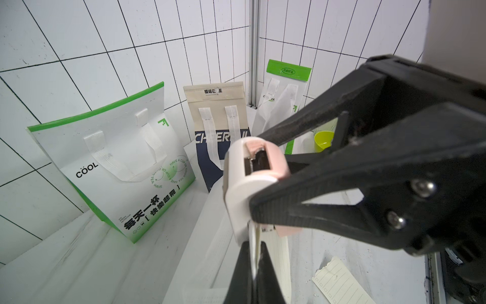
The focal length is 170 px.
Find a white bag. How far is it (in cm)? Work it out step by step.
Position in the image: (115, 149)
Edges: (97, 109), (140, 237)
Apparent size = sqrt((140 - 97)^2 + (237 - 109)^2) = 135 px
Actual size ≈ 25.9 cm
Depth = focal length * actual size / apparent size = 170 * 25.9 / 135 = 32.6 cm
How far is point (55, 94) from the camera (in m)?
0.33
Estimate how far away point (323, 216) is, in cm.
7.9
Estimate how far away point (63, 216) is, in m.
0.40
